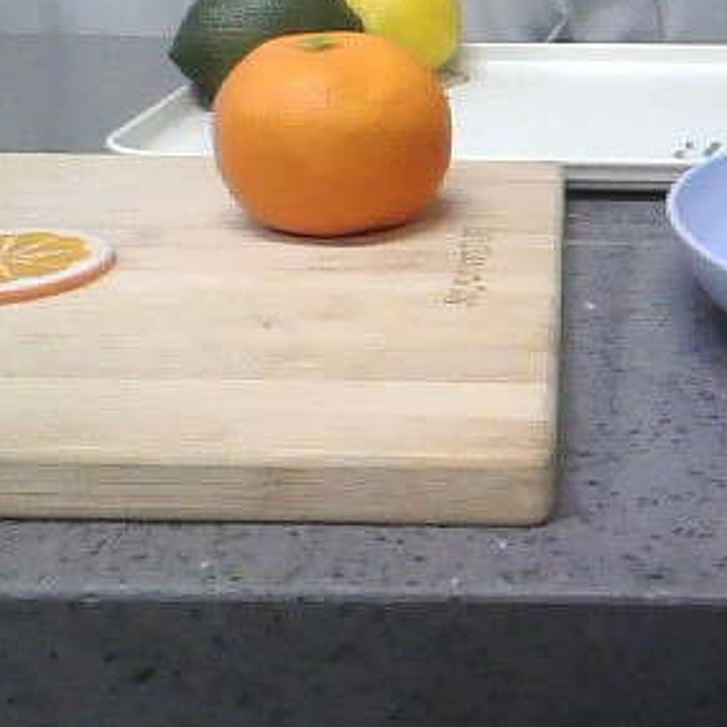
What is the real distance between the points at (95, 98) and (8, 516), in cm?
67.4
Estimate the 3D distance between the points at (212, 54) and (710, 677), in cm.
44.1
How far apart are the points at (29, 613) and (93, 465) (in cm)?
3.3
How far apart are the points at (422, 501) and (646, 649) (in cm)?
5.5
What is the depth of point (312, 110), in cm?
36.2
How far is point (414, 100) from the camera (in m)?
0.376
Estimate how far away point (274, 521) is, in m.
0.261
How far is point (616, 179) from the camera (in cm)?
48.0
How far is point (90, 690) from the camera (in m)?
0.252
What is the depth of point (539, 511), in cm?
26.2
